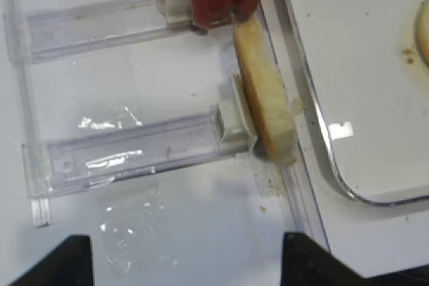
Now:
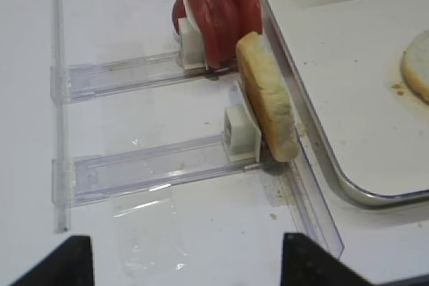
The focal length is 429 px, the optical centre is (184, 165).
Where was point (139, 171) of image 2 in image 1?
[120, 155]
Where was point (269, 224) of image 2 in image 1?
[259, 218]
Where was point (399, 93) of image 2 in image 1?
[409, 61]
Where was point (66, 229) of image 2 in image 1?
[47, 224]
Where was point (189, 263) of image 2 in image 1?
[177, 261]
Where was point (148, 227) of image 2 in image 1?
[134, 222]
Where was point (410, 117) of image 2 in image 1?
[415, 92]
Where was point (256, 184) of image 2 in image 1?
[247, 172]
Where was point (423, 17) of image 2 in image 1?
out of view
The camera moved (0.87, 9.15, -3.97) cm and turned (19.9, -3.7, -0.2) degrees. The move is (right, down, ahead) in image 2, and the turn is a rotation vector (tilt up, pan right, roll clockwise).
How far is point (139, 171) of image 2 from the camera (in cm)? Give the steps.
In image 1: (120, 155)
Lens distortion: small
Corrected for the turn = (120, 155) rotated by (-19.9, 3.7, 0.2) degrees = (145, 308)
Disparity in y = 308 − 171 = 137 px
Pixels from centre = 308 − 165 = 143 px
Depth = (focal length × move down − pixels from centre × move ahead) ÷ disparity = (429 × 9.15 − 143 × (-3.97)) ÷ 137 = (3925.35 − (-567.71)) ÷ 137 = 4493.06 ÷ 137 = 32.8 cm
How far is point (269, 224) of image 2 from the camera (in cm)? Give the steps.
In image 1: (259, 218)
Lens distortion: small
Corrected for the turn = (259, 218) rotated by (-19.9, 3.7, 0.2) degrees = (298, 386)
Disparity in y = 386 − 224 = 162 px
Pixels from centre = 386 − 165 = 221 px
Depth = (focal length × move down − pixels from centre × move ahead) ÷ disparity = (429 × 9.15 − 221 × (-3.97)) ÷ 162 = (3925.35 − (-877.37)) ÷ 162 = 4802.72 ÷ 162 = 29.6 cm
